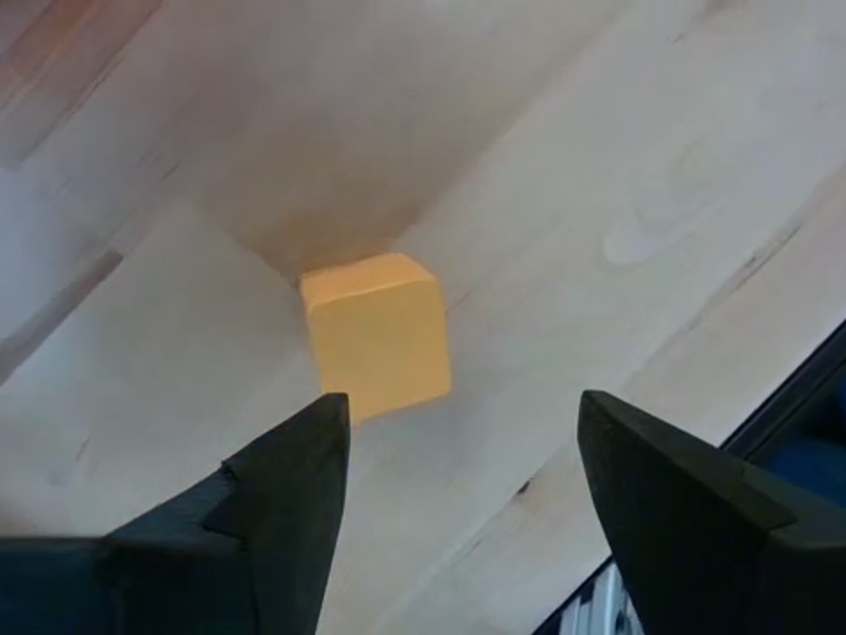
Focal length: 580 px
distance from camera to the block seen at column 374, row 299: 12.0 cm
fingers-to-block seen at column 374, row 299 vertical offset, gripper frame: 1.9 cm up
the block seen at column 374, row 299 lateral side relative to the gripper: Left
